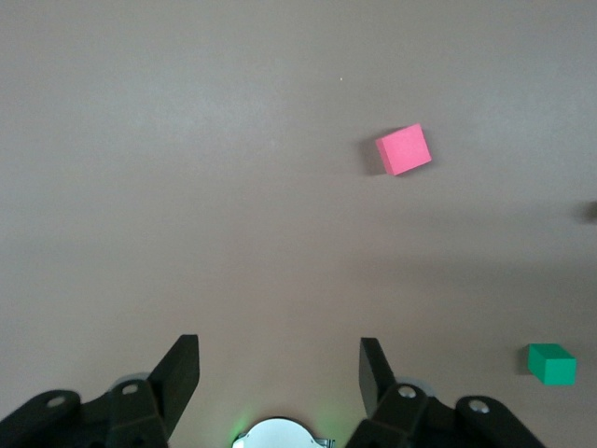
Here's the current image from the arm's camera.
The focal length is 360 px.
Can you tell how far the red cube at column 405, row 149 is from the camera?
53.9 cm.
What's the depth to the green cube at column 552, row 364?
60.5 cm.
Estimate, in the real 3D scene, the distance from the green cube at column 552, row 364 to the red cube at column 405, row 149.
44.4 cm.
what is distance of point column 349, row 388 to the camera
68.7 cm.
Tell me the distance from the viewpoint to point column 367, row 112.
58.6 cm.
